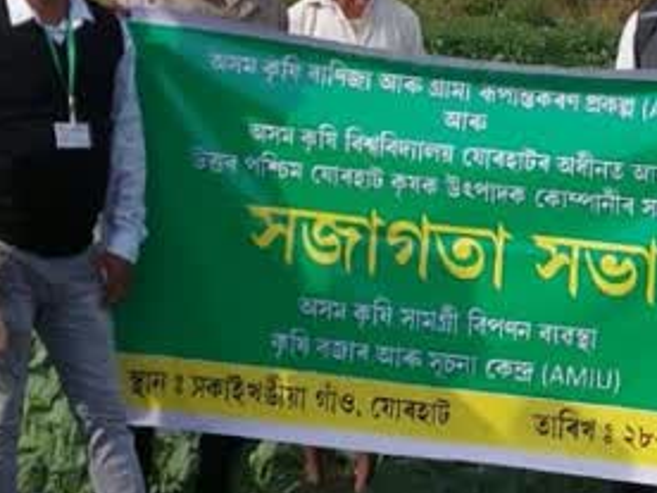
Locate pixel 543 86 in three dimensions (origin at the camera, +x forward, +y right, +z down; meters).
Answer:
(5.28, 0.66, -0.49)

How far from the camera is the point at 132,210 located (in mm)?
5147

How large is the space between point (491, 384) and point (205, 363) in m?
0.90

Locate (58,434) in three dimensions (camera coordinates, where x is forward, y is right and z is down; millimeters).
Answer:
(5946, -911, 636)

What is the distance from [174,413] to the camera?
5489 mm

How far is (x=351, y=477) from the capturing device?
237 inches

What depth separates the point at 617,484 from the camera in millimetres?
5411

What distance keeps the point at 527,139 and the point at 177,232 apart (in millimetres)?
1132

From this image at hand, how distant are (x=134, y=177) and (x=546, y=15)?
3116cm

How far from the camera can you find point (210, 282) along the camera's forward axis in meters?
5.47

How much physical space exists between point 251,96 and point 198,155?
249mm

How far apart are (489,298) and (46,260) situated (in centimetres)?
133

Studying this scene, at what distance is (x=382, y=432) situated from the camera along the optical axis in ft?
17.6

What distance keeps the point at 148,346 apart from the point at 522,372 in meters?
1.18

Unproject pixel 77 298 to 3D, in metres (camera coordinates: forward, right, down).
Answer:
(5.06, -0.72, 0.15)

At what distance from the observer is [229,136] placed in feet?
17.9

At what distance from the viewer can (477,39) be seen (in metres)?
29.2

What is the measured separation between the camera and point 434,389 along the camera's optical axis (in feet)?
17.4
